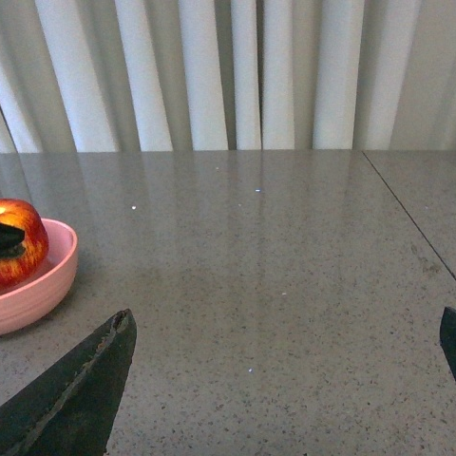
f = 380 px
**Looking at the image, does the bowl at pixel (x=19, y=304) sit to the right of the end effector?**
nope

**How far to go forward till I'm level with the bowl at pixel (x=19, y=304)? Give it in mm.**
about 127 mm

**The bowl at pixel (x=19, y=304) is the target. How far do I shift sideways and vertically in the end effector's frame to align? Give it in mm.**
168 mm left; 106 mm down

